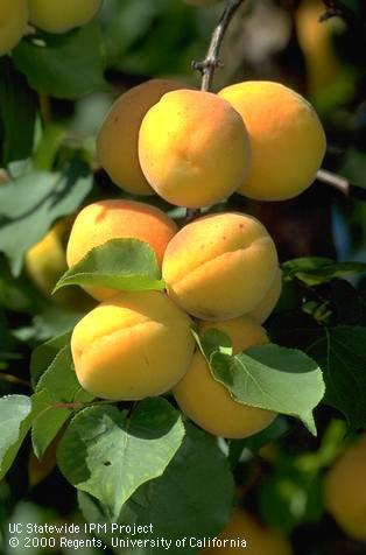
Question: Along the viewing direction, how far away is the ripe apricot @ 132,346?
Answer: 74.8 centimeters

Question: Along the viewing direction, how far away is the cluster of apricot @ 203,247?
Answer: 75.2 centimeters

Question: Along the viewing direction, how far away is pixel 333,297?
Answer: 88.9 centimeters

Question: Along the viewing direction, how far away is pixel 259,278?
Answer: 76.1 centimeters

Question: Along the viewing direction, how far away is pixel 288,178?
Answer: 80.1 centimeters

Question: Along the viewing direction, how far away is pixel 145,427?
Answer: 76.7 centimeters

